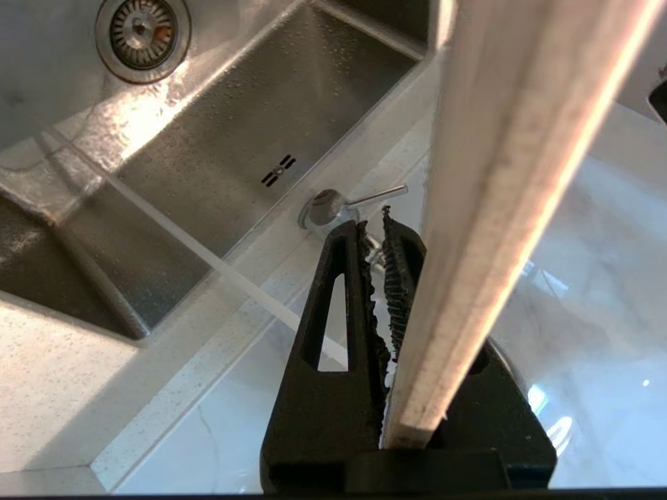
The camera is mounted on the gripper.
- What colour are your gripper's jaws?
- Your gripper's jaws are black.
- Between the sink at (220, 125) and pixel (587, 219), how far is it (centimetres)? Tell me briefly.
- Approximately 50.0 cm.
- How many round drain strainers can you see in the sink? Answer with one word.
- One
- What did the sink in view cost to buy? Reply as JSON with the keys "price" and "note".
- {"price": null, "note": "The price of the sink can't be told from the photo."}
- Give the 3D distance separating pixel (583, 478) and pixel (231, 319). Measure in centimetres. Tell me briefly.
- Roughly 44.4 cm.
- If you measured from the camera, would the sink at (220, 125) or pixel (588, 398) be closer? Tell me briefly.
- Pixel (588, 398), it seems.
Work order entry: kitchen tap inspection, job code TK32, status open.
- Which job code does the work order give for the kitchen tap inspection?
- The job code for the kitchen tap inspection is TK32.
